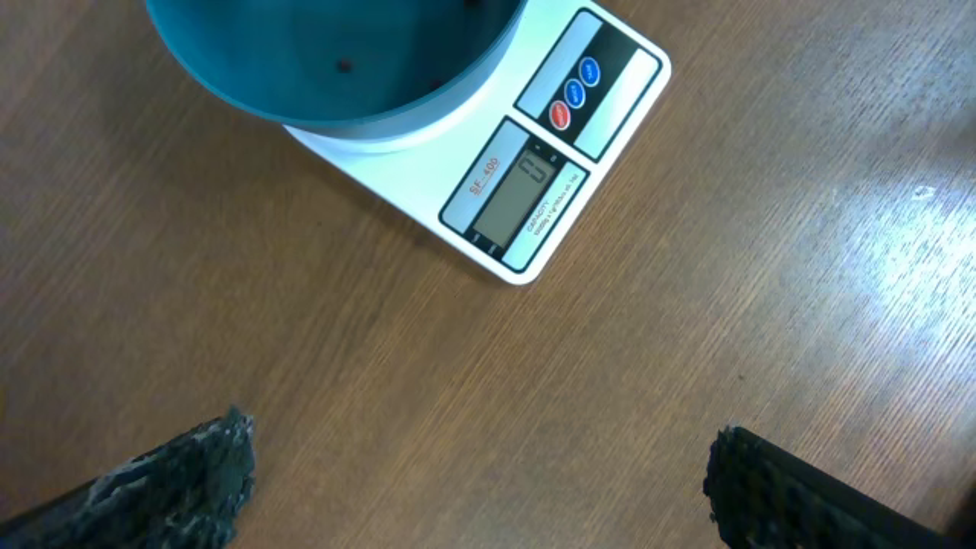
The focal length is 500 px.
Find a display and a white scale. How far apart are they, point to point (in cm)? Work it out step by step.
Display: pixel (523, 185), depth ~ 26.9 cm
White scale: pixel (493, 176), depth ~ 26.8 cm
Offset across the image ~ 1.7 cm
Depth offset = 26.9 - 26.8 = 0.1 cm
Total distance = sqrt(offset across the image**2 + depth offset**2) = sqrt(1.7**2 + 0.1**2) = 1.7 cm
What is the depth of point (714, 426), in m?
0.27
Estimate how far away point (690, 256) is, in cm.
27.7
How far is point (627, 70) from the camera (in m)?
0.27
